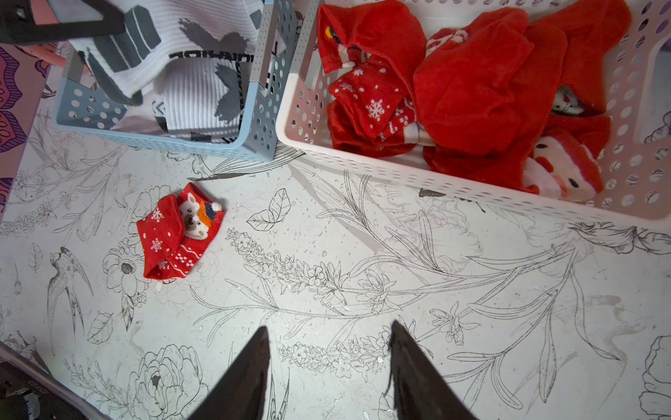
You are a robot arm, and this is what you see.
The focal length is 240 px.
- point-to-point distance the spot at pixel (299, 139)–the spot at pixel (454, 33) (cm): 18.4
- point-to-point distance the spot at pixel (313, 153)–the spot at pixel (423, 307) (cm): 18.9
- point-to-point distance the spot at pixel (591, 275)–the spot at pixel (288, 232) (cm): 30.5
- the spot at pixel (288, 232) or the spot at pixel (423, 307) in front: spot at pixel (423, 307)
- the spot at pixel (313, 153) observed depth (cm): 24.0
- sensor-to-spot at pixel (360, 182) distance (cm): 28.1
